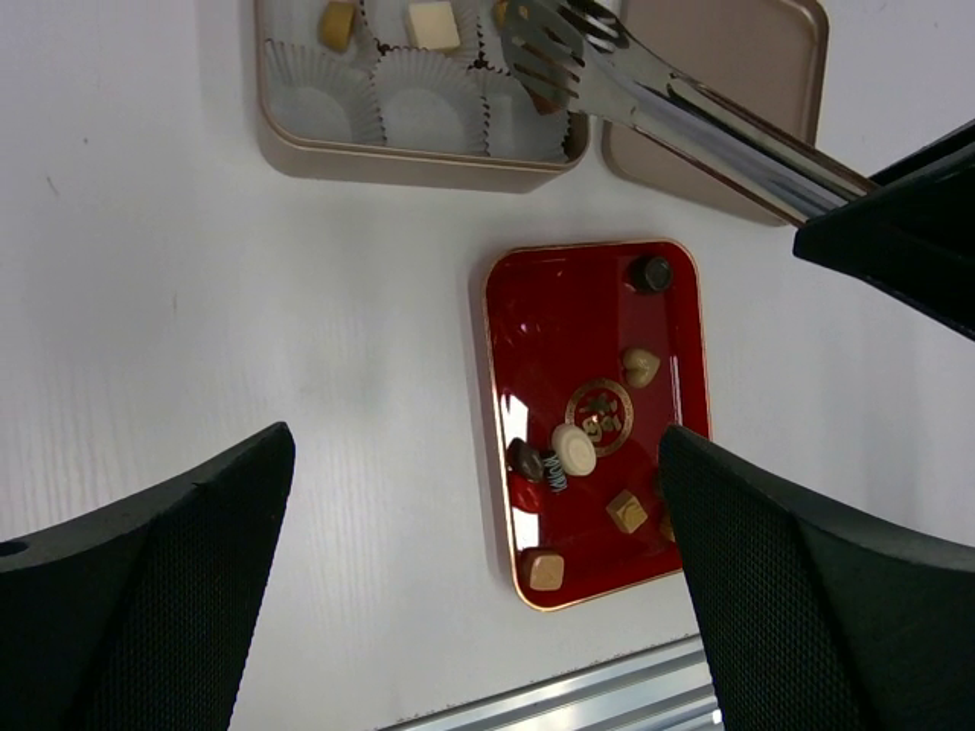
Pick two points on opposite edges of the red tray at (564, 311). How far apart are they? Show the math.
True span ≈ 24.1 cm
Opposite edges: (585, 245), (618, 589)
Apparent span = √((618 − 585)² + (589 − 245)²) = 346 px
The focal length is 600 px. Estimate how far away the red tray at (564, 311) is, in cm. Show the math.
Depth = focal length × true span ÷ apparent span = 600 × 24.1 ÷ 346 = 41.8 cm
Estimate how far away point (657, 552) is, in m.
0.443
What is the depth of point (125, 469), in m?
0.319
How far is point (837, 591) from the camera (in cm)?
7.6
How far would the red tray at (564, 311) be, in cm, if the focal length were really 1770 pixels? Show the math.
Depth = focal length × true span ÷ apparent span = 1770 × 24.1 ÷ 346 = 123.3 cm
